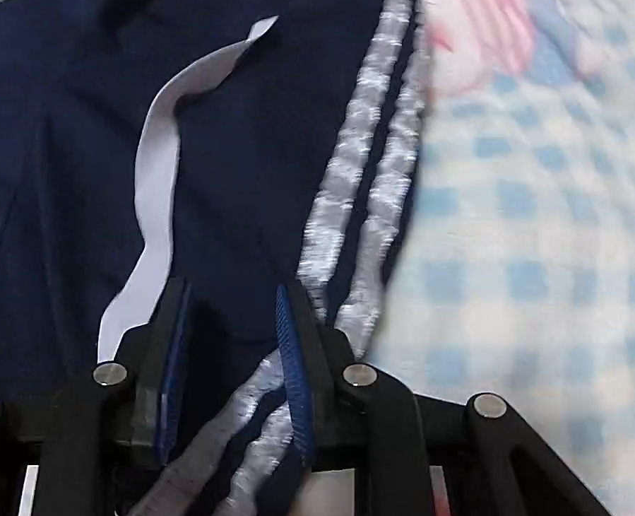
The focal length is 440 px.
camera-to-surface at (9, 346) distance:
132 mm.
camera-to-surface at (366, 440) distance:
72 mm.
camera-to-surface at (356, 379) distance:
86 mm.
